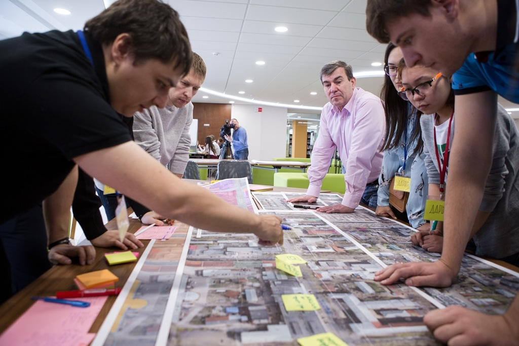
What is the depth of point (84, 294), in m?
0.672
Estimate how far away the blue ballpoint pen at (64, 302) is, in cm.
63.8
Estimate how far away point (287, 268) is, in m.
0.828
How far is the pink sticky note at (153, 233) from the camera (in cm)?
114.5
